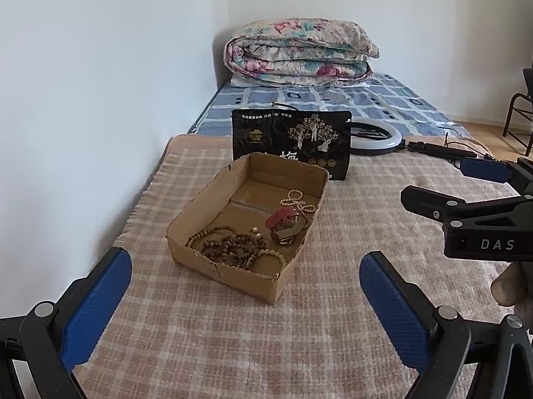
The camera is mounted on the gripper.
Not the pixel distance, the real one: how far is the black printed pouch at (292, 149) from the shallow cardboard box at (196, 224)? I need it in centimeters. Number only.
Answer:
24.4
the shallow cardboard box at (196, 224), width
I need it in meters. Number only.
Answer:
0.184
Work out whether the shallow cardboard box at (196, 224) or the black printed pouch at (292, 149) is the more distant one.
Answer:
black printed pouch
